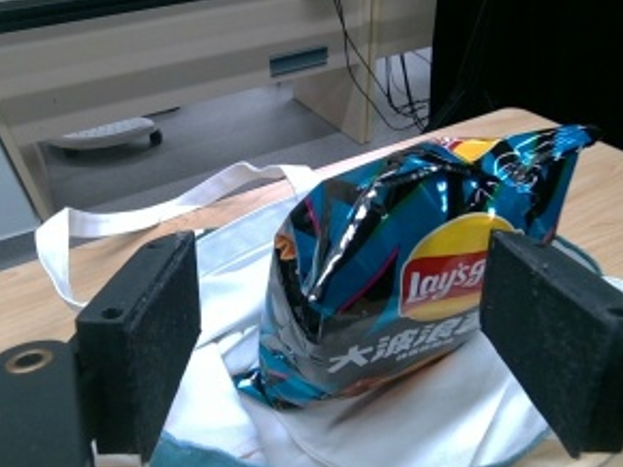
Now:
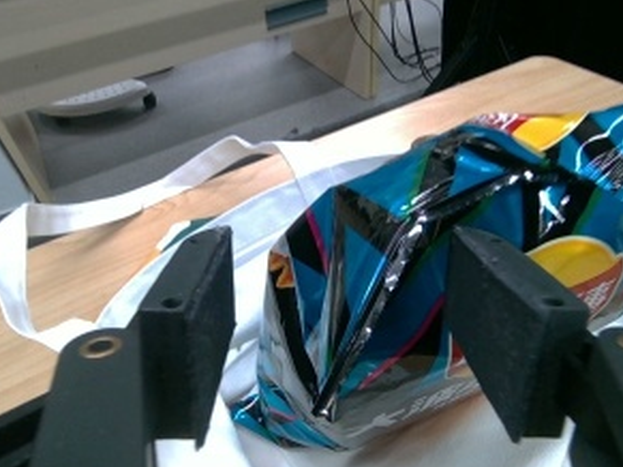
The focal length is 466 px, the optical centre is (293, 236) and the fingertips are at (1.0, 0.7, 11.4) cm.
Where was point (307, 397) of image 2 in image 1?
[304, 340]
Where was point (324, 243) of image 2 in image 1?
[316, 216]
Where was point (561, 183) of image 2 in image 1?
[474, 175]
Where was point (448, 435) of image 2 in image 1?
[412, 392]
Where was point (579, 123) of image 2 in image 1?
[495, 144]
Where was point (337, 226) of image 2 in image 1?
[325, 203]
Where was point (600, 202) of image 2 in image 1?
[503, 192]
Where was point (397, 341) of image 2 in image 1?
[361, 278]
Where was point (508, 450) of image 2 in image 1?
[457, 400]
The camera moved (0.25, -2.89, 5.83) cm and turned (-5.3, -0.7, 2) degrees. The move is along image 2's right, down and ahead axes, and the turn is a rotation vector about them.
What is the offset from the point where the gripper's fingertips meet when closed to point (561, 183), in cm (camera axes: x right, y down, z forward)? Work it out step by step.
In image 1: (474, 175)
Lens distortion: small
Without the rotation = (474, 175) rotated by (5.3, 0.7, -2) degrees = (481, 124)
Shift in x = 481 - 561 = -80 px
Pixels from centre = 481 - 293 = 188 px
Depth = (focal length × move right - pixels from centre × move ahead) / shift = (466 × 0.25 - 188 × 5.83) / (-80) = (116.5 - 1096.04) / (-80) = -979.54 / (-80) = 12.2 cm
Right of the camera = (x - centre x) × depth / focal length = (561 - 293) × 12.2 / 466 = 7.0 cm
Down from the camera = (y - centre y) × depth / focal length = (183 - 236) × 12.2 / 466 = -1.4 cm
From the fingertips = (right, down, depth) - fingertips = (7.0, -1.4, 12.2) - (1.0, 0.7, 11.4) = (6.0, -2.1, 0.8) cm
Between the fingers? no
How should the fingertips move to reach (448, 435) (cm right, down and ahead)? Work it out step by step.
In image 1: (412, 392)
Lens distortion: small
Without the rotation = (412, 392) rotated by (5.3, 0.7, -2) degrees = (419, 342)
Shift in y = 342 - 435 = -93 px
Pixels from centre = 342 - 236 = 106 px
Depth = (focal length × move down - pixels from centre × move ahead) / shift = (466 × (-2.89) - 106 × 5.83) / (-93) = (-1346.74 - 617.98) / (-93) = -1964.72 / (-93) = 21.1 cm
Right of the camera ≈ 7.1 cm
Down from the camera ≈ 9.2 cm
From the fingertips = (right, down, depth) - fingertips = (7.1, 9.2, 21.1) - (1.0, 0.7, 11.4) = (6.1, 8.5, 9.7) cm
Between the fingers? no
